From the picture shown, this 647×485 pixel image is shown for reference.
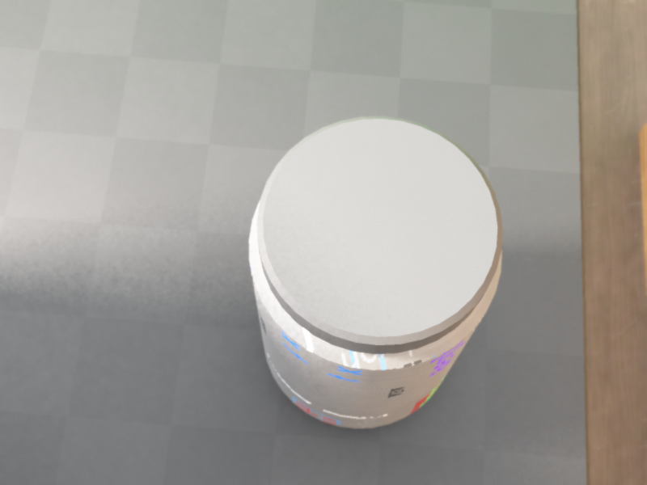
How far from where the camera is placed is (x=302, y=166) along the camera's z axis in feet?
0.96

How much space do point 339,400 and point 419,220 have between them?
8.9 centimetres

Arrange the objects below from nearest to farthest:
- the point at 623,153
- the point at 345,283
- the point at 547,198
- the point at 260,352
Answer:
1. the point at 345,283
2. the point at 260,352
3. the point at 547,198
4. the point at 623,153

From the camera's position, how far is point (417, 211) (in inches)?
11.39

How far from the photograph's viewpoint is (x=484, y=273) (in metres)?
0.28

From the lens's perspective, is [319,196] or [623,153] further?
[623,153]

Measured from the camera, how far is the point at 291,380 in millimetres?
356

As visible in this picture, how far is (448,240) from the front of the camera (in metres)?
0.29

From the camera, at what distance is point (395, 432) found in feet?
1.31

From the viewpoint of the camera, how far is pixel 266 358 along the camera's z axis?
400mm

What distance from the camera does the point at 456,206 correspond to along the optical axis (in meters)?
0.29

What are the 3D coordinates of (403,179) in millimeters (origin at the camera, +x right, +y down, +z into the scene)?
(25, -20, 293)

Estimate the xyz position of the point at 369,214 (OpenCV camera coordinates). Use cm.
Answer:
(1.4, -0.9, 28.9)

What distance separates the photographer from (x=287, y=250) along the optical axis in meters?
0.28

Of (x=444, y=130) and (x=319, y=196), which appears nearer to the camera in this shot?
(x=319, y=196)

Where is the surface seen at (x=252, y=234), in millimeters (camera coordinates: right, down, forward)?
(-23, -3, 306)

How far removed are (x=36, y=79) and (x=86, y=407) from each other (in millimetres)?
164

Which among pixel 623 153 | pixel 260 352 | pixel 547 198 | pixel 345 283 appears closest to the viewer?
pixel 345 283

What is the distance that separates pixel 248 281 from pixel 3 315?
0.11 meters

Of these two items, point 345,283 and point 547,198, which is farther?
point 547,198

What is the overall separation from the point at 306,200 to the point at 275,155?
158 millimetres

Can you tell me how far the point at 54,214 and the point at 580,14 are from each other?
3.068ft

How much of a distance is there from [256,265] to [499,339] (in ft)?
0.51
